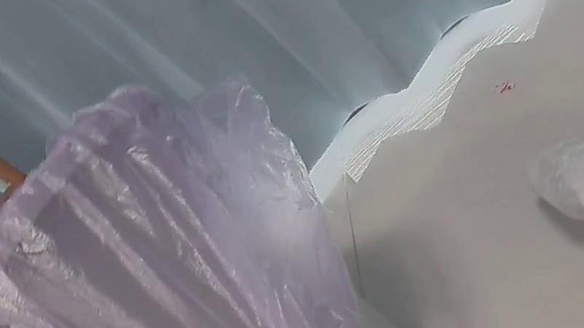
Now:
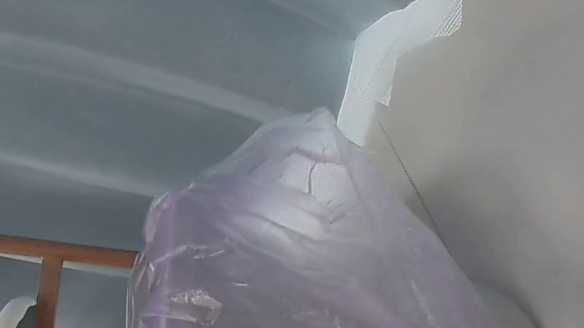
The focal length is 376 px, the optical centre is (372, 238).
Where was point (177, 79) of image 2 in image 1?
[192, 87]
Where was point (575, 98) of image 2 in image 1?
[503, 176]
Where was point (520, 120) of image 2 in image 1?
[455, 191]
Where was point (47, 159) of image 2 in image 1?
[56, 108]
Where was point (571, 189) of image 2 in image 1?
[479, 246]
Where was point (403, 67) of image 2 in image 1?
[381, 144]
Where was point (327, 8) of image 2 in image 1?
[335, 78]
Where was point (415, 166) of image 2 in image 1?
[361, 222]
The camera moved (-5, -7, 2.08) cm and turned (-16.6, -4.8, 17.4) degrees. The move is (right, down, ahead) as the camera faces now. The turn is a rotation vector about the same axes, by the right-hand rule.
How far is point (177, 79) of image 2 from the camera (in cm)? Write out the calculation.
Match in image 1: (192, 87)
Lens distortion: too large to triangulate
Depth by eye ≈ 42.7 cm
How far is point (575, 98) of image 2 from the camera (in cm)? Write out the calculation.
Match in image 1: (503, 176)
Lens distortion: too large to triangulate
Depth by eye ≈ 25.6 cm
